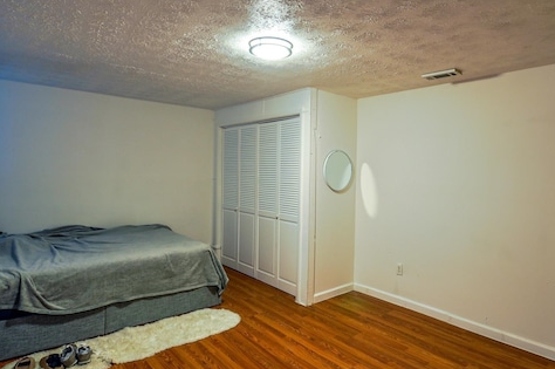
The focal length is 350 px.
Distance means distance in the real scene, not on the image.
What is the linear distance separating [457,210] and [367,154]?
1201mm

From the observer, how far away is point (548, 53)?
7.31ft

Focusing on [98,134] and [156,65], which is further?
[98,134]

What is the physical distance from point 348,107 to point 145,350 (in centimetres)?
305

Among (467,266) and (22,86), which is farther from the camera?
(22,86)

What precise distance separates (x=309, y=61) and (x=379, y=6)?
1032mm

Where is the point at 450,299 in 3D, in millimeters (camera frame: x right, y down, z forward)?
(1662, 1098, 3193)

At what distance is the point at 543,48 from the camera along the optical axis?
2148mm

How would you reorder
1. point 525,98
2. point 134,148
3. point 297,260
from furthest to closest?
point 134,148 → point 297,260 → point 525,98

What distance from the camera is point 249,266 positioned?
468 centimetres

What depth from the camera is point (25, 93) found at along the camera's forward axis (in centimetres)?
401

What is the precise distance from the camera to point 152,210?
16.0ft

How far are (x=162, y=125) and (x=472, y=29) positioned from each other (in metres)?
3.99

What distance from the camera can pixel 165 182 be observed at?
494cm

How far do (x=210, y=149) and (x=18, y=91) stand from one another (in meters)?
2.26

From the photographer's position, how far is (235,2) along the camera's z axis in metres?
1.78

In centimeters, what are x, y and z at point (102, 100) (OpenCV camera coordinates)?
(-211, -104, 442)

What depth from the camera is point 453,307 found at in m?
3.17

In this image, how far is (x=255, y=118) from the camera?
4370mm

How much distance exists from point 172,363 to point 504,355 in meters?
2.54

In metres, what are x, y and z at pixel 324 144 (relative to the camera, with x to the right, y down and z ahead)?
(0.54, -0.44, 3.76)

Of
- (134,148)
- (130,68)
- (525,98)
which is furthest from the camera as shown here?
(134,148)

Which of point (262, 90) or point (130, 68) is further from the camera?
point (262, 90)
